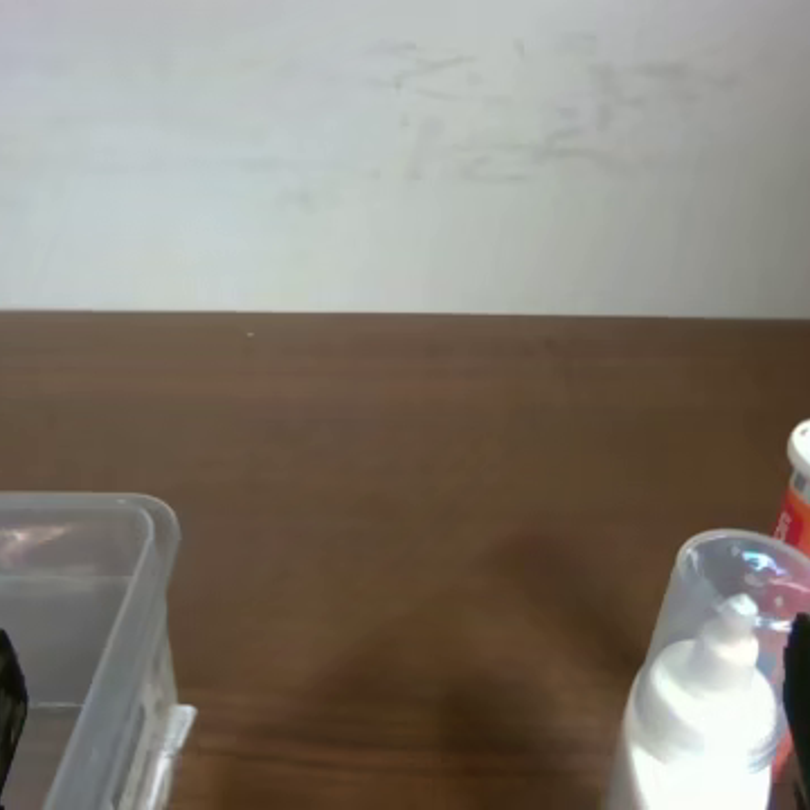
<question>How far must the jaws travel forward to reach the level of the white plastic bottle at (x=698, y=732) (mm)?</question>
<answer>41 millimetres.</answer>
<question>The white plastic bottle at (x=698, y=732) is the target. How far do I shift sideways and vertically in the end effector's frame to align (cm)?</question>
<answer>7 centimetres to the right; 6 centimetres down.</answer>
